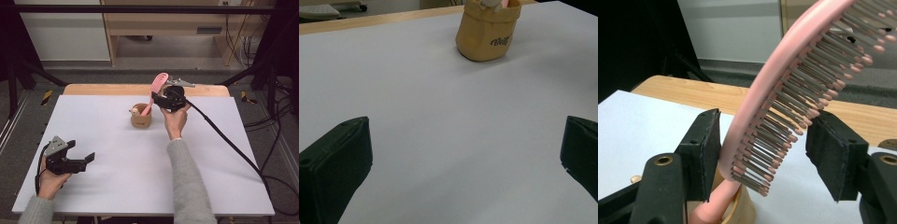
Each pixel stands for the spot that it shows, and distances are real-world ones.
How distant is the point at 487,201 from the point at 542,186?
2.04 inches

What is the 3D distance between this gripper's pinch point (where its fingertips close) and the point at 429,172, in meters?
0.075

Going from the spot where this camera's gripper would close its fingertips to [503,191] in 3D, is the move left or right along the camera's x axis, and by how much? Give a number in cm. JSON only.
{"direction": "right", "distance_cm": 3.7}

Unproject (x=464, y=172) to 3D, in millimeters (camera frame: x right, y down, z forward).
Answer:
(13, 52, 173)

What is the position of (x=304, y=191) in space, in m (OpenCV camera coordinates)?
(-0.039, 0.022, 0.054)

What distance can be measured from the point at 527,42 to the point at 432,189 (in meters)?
0.326

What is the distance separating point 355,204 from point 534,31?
1.411ft

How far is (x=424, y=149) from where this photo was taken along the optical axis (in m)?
0.185

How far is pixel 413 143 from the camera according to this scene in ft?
0.620

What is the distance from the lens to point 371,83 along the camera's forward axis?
0.243m

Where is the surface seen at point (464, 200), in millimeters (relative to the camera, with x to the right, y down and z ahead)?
(12, 68, 157)

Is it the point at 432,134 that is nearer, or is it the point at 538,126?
the point at 432,134

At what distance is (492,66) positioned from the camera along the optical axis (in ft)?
0.984

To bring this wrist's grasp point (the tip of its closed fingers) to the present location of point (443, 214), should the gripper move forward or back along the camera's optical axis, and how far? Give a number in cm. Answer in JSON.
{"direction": "forward", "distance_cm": 3.4}

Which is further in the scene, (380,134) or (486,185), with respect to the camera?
(380,134)

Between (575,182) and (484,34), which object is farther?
(484,34)

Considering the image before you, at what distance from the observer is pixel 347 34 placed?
0.323m

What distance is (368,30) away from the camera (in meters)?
0.341

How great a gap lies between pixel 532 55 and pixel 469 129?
0.211m

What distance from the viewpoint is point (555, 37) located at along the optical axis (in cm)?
40.5

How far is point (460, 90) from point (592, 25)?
424mm

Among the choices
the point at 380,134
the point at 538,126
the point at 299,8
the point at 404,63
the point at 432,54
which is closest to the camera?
the point at 380,134

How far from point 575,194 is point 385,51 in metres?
0.288

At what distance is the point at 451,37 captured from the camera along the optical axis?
353mm

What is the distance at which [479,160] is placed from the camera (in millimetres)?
184

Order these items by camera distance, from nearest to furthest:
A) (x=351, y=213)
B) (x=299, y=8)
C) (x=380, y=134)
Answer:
(x=351, y=213)
(x=380, y=134)
(x=299, y=8)

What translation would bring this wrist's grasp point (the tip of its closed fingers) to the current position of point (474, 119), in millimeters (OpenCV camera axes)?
(20, 1, 105)
